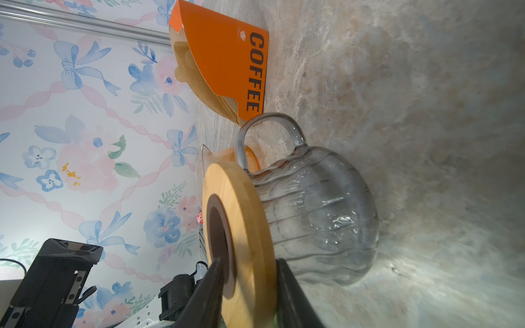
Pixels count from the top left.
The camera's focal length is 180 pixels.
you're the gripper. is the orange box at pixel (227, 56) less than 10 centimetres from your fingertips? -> No
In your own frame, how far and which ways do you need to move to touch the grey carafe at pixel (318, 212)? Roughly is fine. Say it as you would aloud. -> Five centimetres right, one centimetre up and three centimetres forward
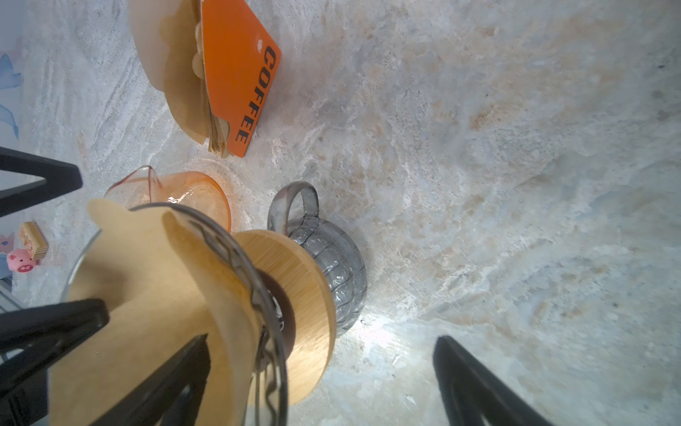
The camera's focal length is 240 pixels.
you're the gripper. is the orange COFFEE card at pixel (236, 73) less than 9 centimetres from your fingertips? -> No
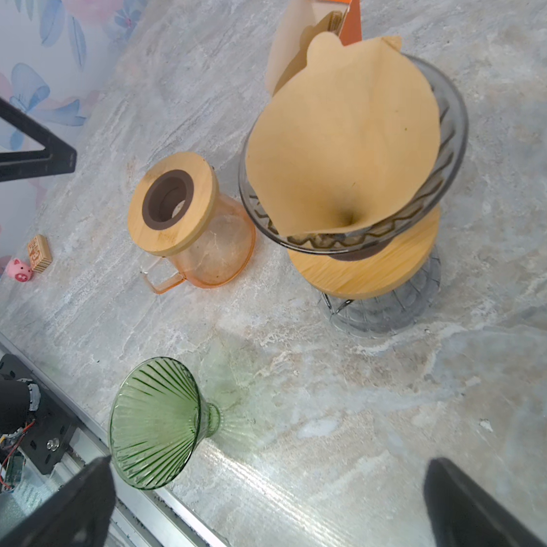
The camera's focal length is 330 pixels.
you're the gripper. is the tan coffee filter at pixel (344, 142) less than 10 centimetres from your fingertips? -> No
